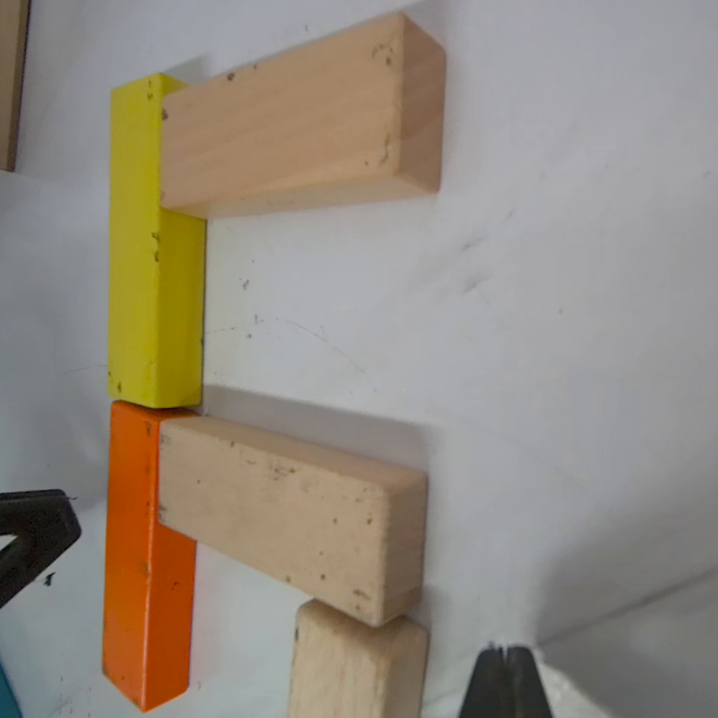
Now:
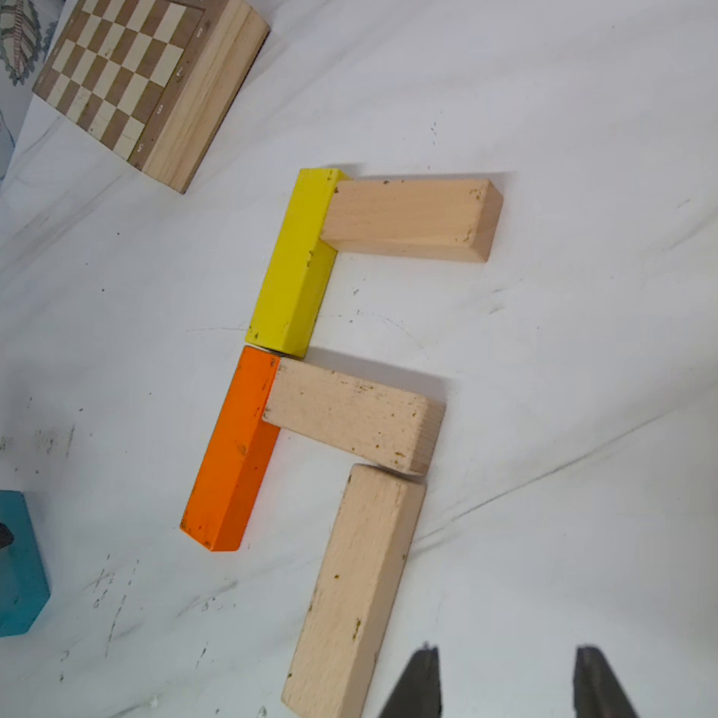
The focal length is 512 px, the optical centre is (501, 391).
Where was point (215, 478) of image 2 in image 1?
[124, 608]
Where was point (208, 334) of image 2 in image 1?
[87, 376]
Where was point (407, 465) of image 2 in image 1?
[377, 612]
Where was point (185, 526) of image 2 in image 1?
[107, 673]
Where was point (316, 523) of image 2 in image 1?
[274, 660]
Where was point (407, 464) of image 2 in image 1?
[377, 611]
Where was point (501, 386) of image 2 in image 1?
[511, 435]
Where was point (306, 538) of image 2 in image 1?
[267, 681]
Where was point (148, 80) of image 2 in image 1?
out of view
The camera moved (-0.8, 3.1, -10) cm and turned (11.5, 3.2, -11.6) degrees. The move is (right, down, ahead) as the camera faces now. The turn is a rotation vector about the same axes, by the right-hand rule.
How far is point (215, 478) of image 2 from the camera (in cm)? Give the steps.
In image 1: (124, 608)
Lens distortion: small, but non-square pixels can throw off triangulation
Depth ≈ 24.4 cm
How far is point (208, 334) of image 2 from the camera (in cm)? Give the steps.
In image 1: (87, 376)
Lens distortion: small
Without the rotation = (87, 376) rotated by (-11.5, -3.2, 11.6) degrees = (40, 390)
Shift in x = 40 − 208 = -168 px
Pixels from centre = 40 − 501 = -461 px
Depth = (focal length × move right − pixels from centre × move ahead) ÷ shift = (512 × (-0.8) − (-461) × (-10)) ÷ (-168) = (-409.6 − 4610) ÷ (-168) = -5019.6 ÷ (-168) = 29.9 cm
